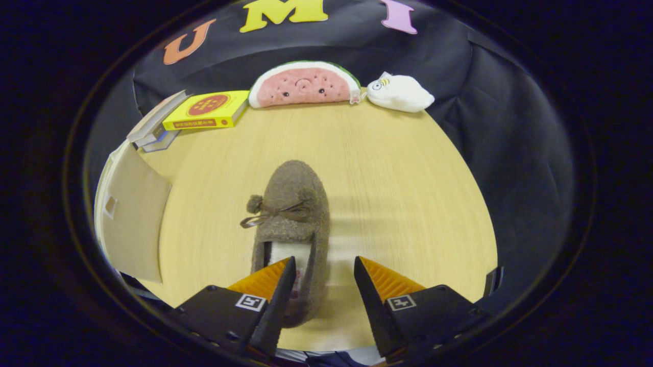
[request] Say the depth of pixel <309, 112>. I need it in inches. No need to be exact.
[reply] From where the picture was taken, pixel <309, 112> is about 16 in away.
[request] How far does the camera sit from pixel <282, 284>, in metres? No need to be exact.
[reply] The depth of pixel <282, 284> is 0.09 m.
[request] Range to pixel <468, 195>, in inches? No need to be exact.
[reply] From the lens, pixel <468, 195> is about 11 in away.
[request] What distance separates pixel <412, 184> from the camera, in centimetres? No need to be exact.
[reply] Relative to the camera, pixel <412, 184> sits at a depth of 28 cm.
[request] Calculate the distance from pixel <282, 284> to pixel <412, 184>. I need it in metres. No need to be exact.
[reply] Pixel <282, 284> and pixel <412, 184> are 0.28 m apart.
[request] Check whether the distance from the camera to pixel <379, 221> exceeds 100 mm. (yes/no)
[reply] yes
